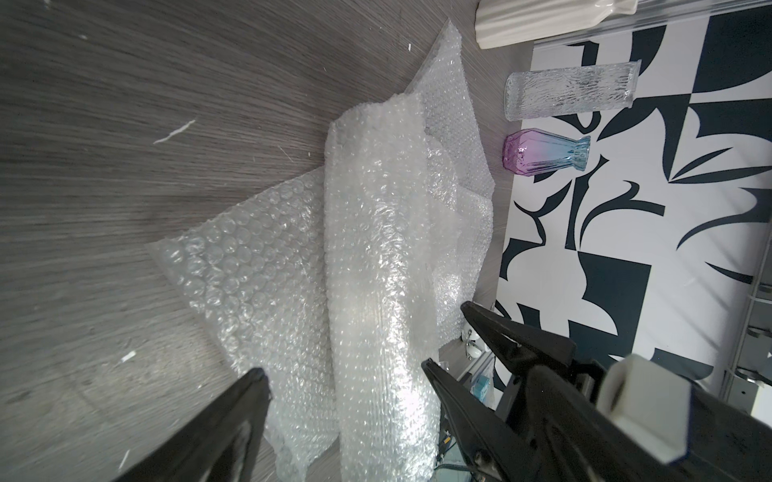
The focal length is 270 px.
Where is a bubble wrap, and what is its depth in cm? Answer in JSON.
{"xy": [376, 198], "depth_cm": 18.6}
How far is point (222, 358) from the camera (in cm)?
17.9
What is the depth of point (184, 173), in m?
0.145
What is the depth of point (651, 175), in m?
0.576
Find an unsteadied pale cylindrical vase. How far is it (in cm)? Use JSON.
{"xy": [510, 22], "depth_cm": 35.7}
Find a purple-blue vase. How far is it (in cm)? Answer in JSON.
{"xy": [537, 151], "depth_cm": 54.6}
